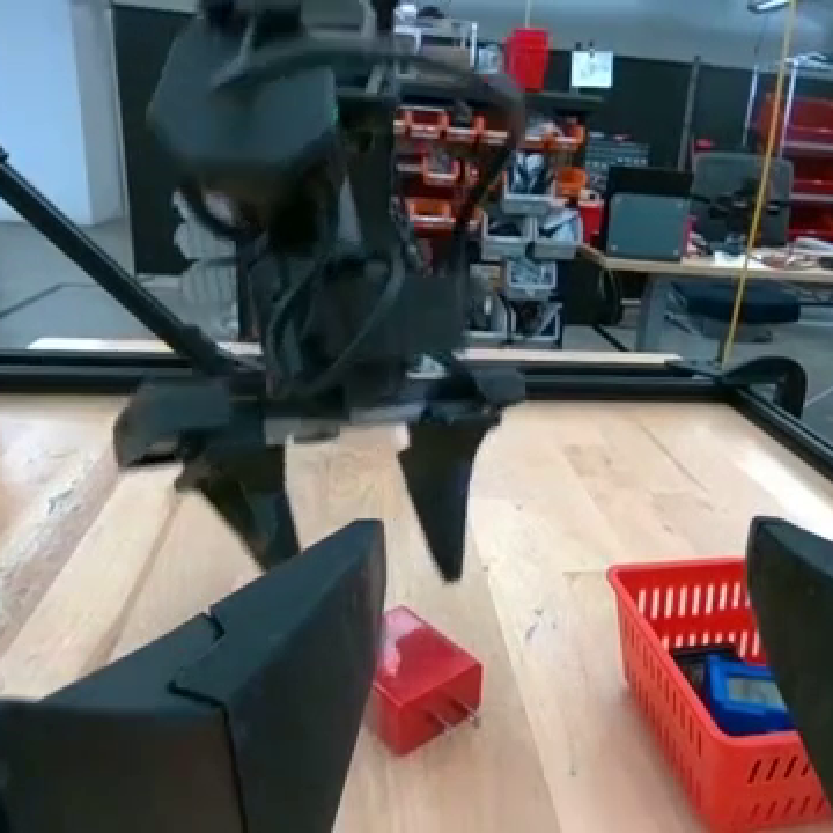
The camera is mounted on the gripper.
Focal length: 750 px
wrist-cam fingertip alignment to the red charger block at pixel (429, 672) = Left by 4 cm; down by 16 cm.
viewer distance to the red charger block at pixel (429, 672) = 32 cm.
